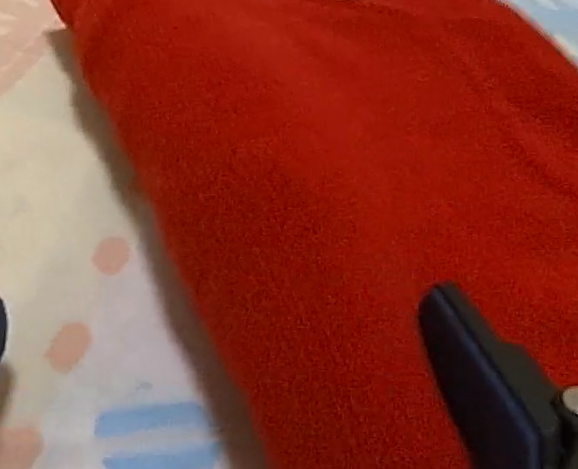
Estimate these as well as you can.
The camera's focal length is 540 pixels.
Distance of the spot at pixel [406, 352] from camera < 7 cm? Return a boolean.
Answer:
False
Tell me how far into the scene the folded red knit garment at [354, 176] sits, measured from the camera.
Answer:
Approx. 11.6 cm
